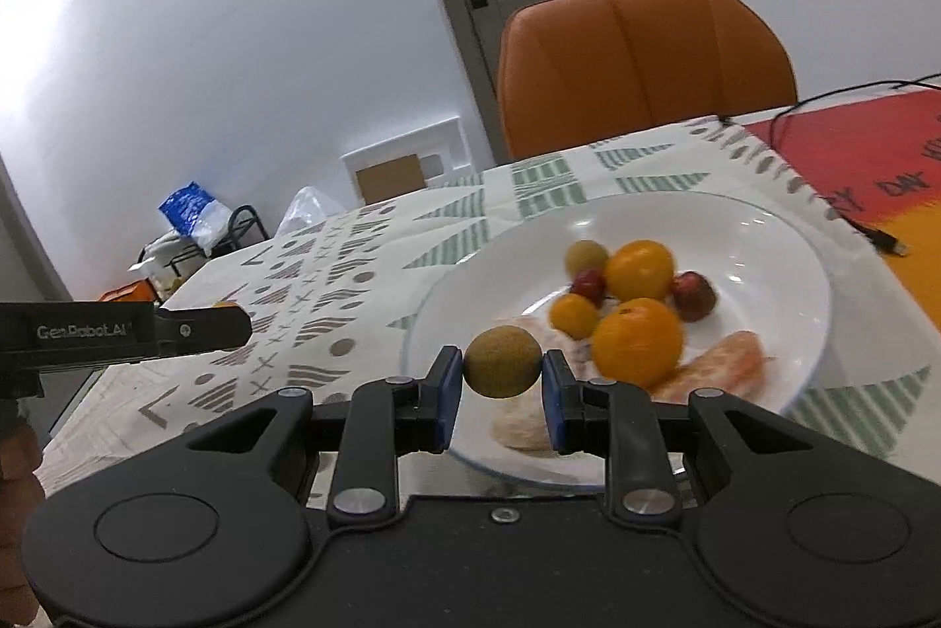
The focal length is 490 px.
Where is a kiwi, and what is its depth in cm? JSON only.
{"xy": [503, 361], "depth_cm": 12.8}
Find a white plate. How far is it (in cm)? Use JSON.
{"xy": [815, 267], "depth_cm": 19.2}
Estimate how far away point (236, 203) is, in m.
1.817
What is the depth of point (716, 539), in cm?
4.7
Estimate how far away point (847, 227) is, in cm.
23.0
